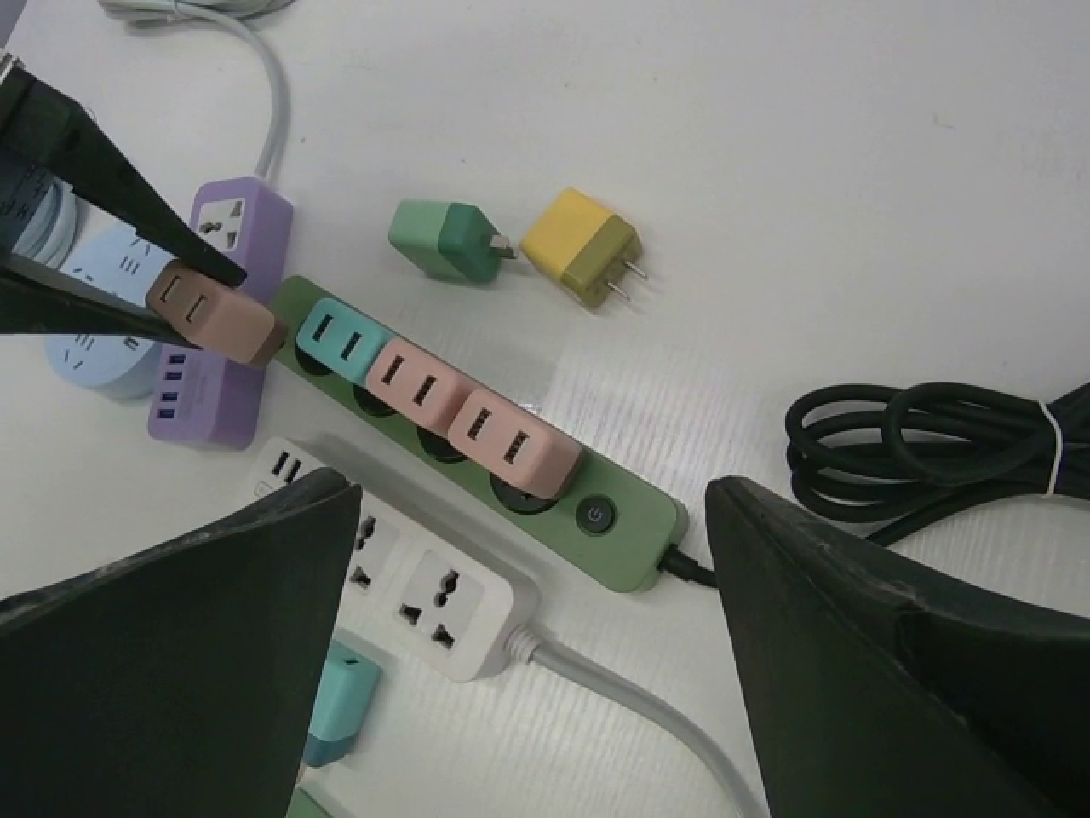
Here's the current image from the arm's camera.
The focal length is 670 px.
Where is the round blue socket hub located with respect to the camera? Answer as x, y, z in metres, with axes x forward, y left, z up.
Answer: (0.411, 0.264, 0.087)
